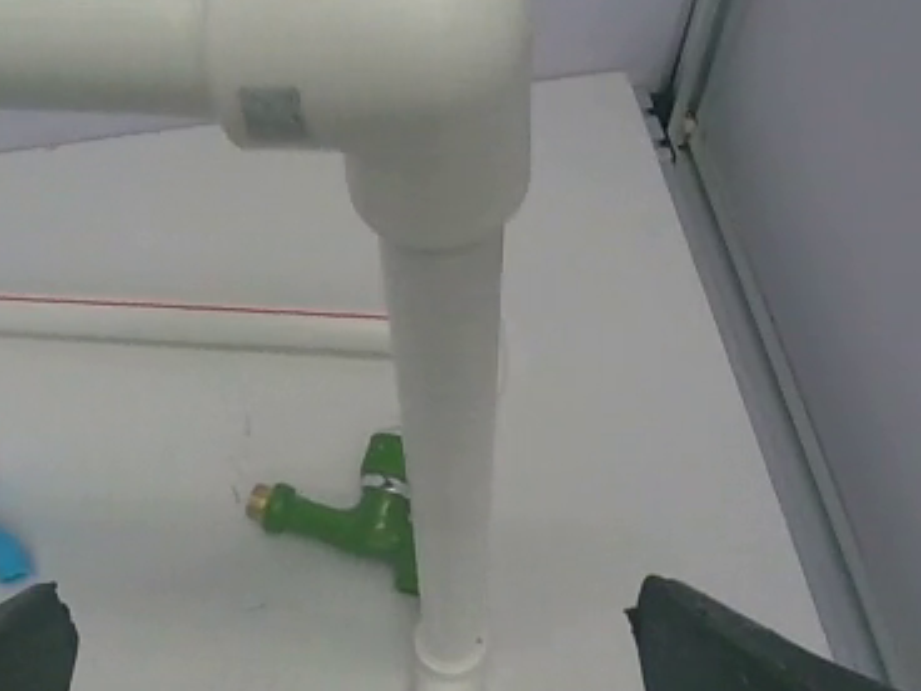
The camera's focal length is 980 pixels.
### In a re-render with exponential distance fog, which would show stronger contrast, the upright white pipe at (449, 374) or the green faucet at (344, 514)?
The upright white pipe

### Would an on-camera flash light the upright white pipe at (449, 374) less strongly than the green faucet at (344, 514)?
No

